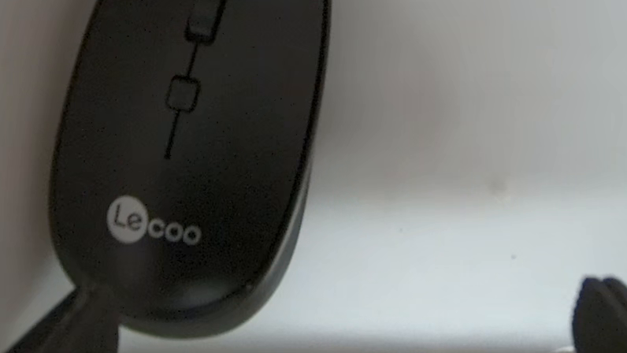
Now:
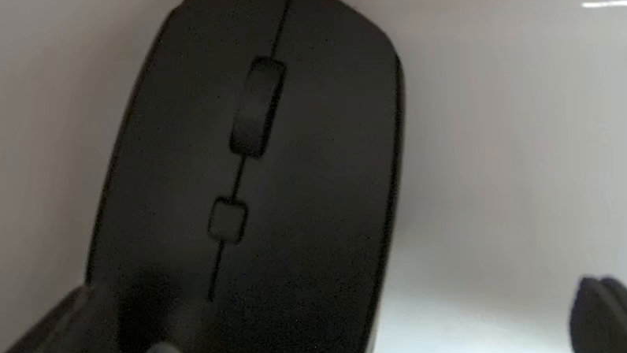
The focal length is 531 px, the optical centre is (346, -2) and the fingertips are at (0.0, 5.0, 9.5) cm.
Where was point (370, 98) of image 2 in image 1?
out of view
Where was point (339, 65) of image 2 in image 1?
out of view
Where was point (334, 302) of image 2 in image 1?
[270, 158]
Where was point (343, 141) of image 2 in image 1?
[282, 31]
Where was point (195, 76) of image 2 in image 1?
out of view
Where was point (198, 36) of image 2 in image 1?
out of view
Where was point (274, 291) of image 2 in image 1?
[221, 151]
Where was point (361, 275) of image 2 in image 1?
[292, 134]
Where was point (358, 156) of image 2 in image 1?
[292, 46]
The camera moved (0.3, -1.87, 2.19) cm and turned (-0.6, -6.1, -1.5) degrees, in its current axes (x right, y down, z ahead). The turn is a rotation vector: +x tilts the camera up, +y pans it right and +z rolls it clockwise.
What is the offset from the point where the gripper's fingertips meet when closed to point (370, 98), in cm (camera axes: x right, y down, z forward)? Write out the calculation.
Match in image 1: out of view, so can't triangulate
Depth by eye: about 9.9 cm
Right of the camera: about 0.5 cm
Down from the camera: about 1.7 cm
Offset = (right, down, depth) - fingertips = (0.5, 1.7, 9.9) - (0.0, 5.0, 9.5) = (0.5, -3.3, 0.4) cm
Would the fingertips close on that exact spot? no
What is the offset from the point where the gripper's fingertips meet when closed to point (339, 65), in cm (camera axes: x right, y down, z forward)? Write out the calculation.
Match in image 1: out of view, so can't triangulate
Depth by eye: about 10.0 cm
Right of the camera = (x - centre x) * depth / focal length = (339 - 346) * 10.0 / 531 = -0.1 cm
Down from the camera = (y - centre y) * depth / focal length = (65 - (-2)) * 10.0 / 531 = 1.3 cm
Offset = (right, down, depth) - fingertips = (-0.1, 1.3, 10.0) - (0.0, 5.0, 9.5) = (-0.1, -3.7, 0.5) cm
Would the fingertips close on that exact spot? no
